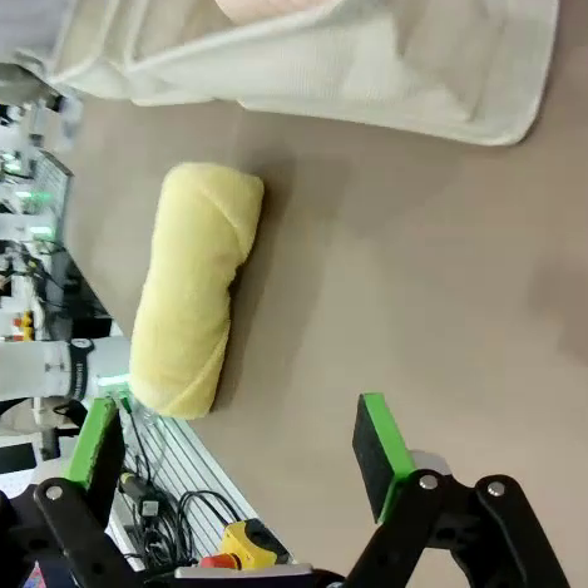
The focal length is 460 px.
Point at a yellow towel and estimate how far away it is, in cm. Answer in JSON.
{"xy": [210, 206], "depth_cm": 32.8}
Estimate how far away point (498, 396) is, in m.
0.200
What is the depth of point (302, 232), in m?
0.324
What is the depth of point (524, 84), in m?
0.171
